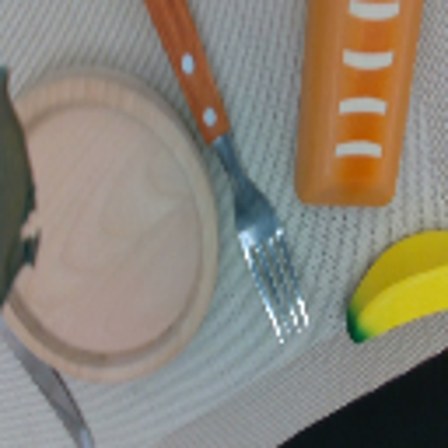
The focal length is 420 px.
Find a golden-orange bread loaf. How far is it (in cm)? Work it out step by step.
Pixel: (358, 96)
Opposite edges: (301, 97), (409, 105)
Apparent size = √((409 − 301)² + (105 − 97)²) = 108 px
Physical size ≈ 4.8 cm
Distance = focal length × physical size ÷ apparent size = 420 × 4.8 ÷ 108 = 18.7 cm
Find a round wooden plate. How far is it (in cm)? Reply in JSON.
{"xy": [106, 218], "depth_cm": 22.8}
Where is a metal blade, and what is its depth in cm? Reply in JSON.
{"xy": [54, 393], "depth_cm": 27.8}
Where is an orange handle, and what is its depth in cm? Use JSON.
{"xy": [204, 99], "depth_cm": 20.7}
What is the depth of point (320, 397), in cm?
27.3
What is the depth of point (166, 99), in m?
0.22
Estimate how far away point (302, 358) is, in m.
0.27
